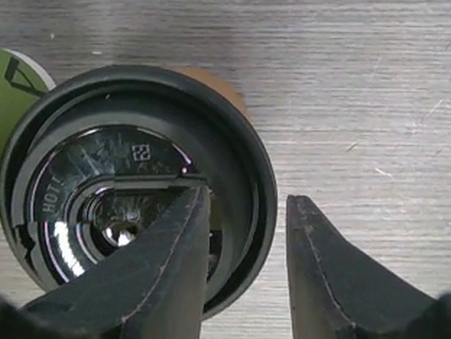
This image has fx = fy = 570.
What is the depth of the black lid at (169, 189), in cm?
17.3
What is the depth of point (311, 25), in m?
0.25
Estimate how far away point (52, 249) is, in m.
0.17
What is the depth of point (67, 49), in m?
0.26
